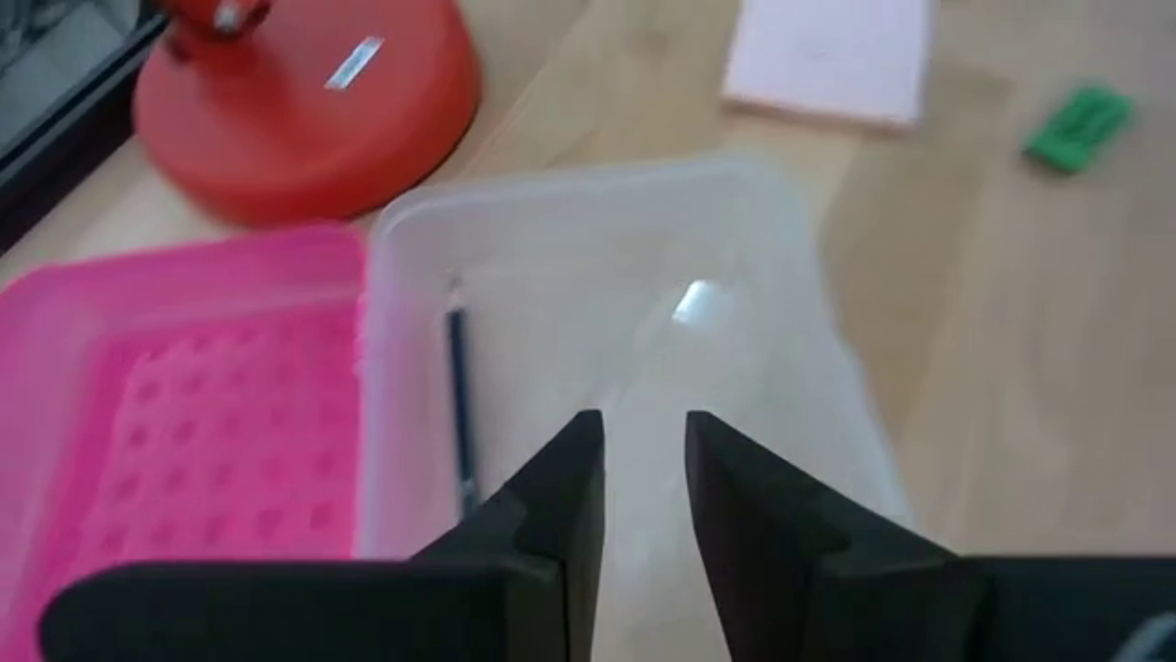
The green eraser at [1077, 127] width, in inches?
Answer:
0.9 inches
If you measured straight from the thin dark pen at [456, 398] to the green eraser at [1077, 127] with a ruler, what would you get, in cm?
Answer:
24.7 centimetres
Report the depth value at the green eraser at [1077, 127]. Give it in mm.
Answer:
219 millimetres
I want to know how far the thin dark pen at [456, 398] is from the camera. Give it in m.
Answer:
0.194 metres
